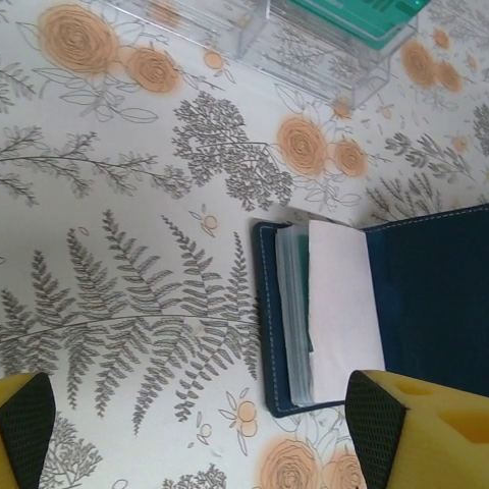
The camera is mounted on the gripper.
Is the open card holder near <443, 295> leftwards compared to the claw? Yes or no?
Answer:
No.
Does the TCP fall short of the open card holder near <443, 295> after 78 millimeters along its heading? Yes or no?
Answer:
Yes.
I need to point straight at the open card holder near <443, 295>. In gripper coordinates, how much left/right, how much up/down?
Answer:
134 millimeters right, then 46 millimeters down.
